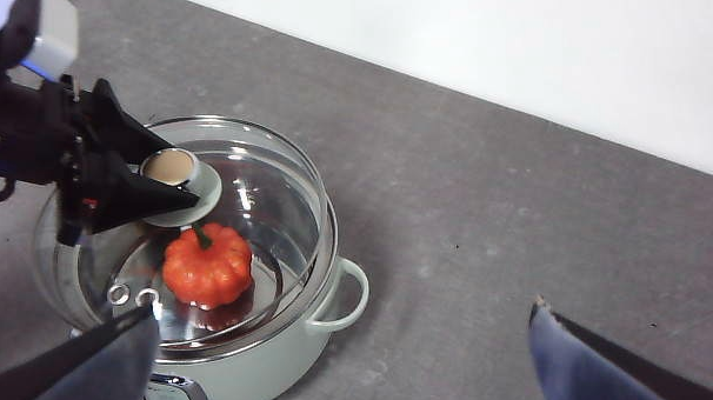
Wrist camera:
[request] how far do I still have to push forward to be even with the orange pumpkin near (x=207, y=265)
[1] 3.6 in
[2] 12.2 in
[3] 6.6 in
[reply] 2
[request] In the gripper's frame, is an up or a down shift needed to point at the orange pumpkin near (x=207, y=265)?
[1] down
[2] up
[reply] 1
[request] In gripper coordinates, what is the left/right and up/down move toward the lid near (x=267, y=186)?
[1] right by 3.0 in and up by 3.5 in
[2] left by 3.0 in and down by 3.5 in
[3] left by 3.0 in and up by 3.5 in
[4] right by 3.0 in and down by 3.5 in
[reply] 2
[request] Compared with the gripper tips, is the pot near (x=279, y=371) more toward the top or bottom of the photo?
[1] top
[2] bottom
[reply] 2
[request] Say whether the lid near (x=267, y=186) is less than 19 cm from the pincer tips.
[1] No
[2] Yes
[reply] 1
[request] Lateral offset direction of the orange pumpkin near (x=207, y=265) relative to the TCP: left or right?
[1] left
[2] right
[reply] 1
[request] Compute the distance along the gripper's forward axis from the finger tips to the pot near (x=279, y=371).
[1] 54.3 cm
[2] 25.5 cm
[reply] 2
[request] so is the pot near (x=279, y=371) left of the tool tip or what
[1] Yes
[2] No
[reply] 1
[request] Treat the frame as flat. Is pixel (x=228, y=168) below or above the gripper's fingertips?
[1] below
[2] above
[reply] 2
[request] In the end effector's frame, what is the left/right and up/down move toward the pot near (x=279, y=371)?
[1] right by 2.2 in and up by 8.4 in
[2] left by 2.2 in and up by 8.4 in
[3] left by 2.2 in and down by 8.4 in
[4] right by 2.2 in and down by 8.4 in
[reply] 3
